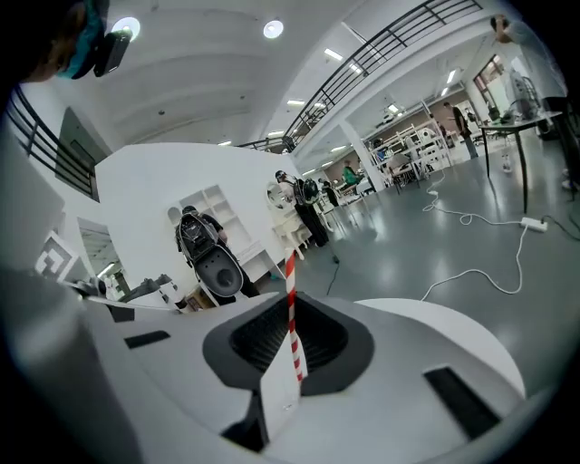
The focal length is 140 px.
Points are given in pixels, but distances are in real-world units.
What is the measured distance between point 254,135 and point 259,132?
0.519 m

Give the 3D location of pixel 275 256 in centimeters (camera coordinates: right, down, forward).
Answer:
(-33.9, 54.8, 263.3)

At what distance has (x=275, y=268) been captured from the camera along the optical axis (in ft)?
7.126

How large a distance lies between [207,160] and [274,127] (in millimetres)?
6790

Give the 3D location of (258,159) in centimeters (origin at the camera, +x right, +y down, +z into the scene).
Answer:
(-75.4, -155.2, 283.5)

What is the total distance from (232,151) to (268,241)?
2.029 m

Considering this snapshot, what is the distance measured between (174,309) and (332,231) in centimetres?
299.3

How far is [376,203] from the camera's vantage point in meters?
3.081

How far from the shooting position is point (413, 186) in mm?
2544

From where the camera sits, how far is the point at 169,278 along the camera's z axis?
1.520m

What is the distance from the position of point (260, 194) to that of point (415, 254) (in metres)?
2.652

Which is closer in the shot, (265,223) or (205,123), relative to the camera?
(265,223)

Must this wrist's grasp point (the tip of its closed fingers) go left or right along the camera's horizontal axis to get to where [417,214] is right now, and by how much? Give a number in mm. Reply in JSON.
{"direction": "right", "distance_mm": 1836}

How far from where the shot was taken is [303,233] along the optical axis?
2.883 meters

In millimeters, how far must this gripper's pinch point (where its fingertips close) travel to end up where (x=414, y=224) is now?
2110

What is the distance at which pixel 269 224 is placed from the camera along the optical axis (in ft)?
8.855

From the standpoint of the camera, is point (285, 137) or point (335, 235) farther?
point (285, 137)

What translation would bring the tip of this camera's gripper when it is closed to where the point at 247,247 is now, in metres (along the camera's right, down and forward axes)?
(-0.617, 0.225, 1.750)

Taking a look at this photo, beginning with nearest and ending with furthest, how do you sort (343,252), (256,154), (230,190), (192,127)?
(343,252) < (230,190) < (256,154) < (192,127)

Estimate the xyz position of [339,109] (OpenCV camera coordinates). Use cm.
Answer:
(134.9, -341.5, 307.6)

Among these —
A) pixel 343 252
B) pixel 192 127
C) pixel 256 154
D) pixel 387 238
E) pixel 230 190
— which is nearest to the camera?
pixel 387 238

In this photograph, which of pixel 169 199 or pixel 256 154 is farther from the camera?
pixel 256 154

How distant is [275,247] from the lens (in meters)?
2.666

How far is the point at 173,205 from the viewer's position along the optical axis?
170.5cm

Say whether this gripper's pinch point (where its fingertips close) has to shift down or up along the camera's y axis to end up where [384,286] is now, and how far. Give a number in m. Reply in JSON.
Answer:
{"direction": "down", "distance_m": 0.453}

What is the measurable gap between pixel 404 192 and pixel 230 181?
3.763 metres

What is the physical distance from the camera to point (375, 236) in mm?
1811
